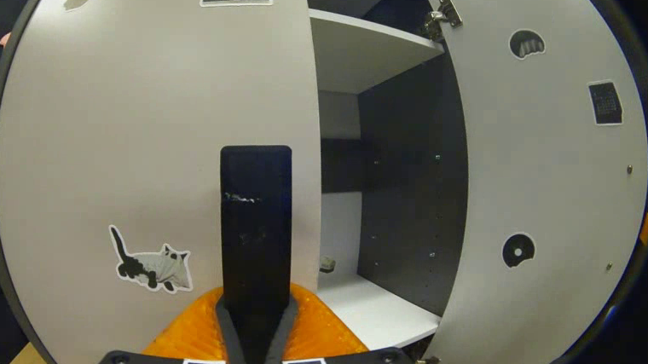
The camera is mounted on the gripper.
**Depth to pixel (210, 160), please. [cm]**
14.6

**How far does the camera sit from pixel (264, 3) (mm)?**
155

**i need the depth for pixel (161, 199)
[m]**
0.135

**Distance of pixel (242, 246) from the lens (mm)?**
112

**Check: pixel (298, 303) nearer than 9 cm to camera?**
No

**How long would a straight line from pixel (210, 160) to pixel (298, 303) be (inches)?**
4.0

